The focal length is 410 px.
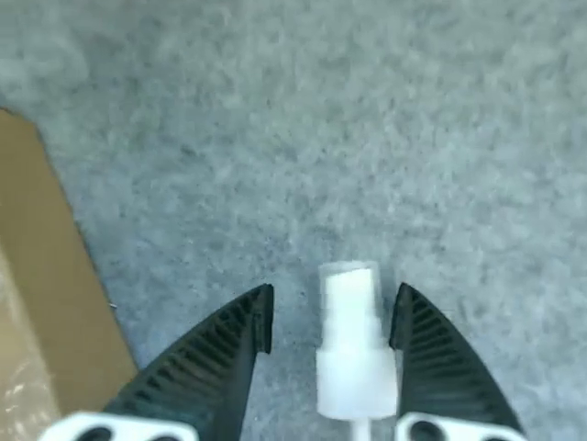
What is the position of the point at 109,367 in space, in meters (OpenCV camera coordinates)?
(-0.060, 0.045, 0.128)

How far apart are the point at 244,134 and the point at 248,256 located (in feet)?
0.139

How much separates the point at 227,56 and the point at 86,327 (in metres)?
0.102

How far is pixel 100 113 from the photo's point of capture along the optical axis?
0.520 feet

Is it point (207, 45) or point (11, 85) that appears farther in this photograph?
point (11, 85)

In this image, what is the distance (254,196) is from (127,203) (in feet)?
0.163

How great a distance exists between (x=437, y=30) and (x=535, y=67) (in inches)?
1.22

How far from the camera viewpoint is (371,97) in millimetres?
133

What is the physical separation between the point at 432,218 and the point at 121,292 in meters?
0.111

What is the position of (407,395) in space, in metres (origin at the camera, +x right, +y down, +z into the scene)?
(0.021, 0.035, 0.083)

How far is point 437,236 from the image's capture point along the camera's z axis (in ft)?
0.409

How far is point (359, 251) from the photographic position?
0.130 m

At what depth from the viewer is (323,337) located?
12.3 cm

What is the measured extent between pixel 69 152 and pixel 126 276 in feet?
0.180

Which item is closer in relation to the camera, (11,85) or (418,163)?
(418,163)

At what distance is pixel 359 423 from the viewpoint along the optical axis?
0.367 feet

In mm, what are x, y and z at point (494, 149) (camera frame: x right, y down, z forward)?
(57, -21, 123)

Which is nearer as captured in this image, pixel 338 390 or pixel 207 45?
pixel 338 390

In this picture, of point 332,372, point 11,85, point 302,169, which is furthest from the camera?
point 11,85

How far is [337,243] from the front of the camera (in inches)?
5.19

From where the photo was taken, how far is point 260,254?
13.8 centimetres

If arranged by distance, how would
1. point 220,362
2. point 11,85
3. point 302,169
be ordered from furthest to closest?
point 11,85
point 302,169
point 220,362

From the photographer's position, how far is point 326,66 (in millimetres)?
138
